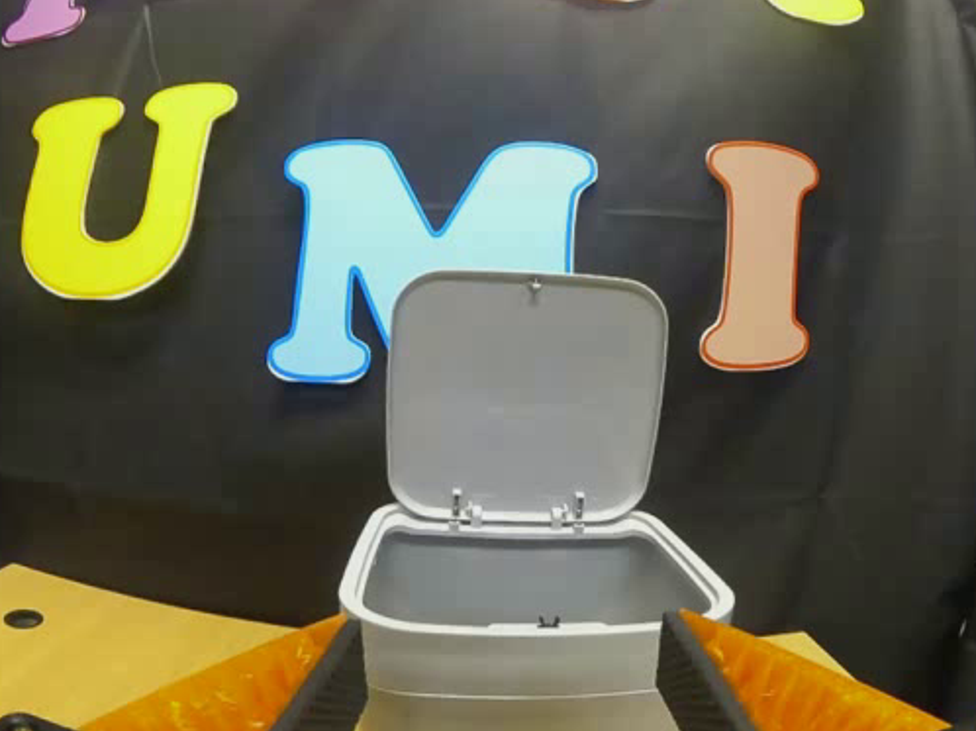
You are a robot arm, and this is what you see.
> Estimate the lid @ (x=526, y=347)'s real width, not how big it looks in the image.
19.2 cm
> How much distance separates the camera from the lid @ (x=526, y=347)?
42.4 cm
